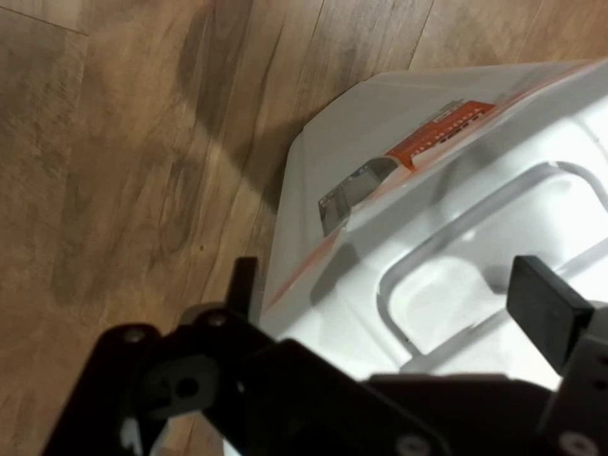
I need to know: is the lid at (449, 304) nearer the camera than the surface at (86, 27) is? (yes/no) yes
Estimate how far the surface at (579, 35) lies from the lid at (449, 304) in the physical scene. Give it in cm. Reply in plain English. Roughly 71.0 centimeters.
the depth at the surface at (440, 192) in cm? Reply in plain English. It's about 17.8 centimeters away.
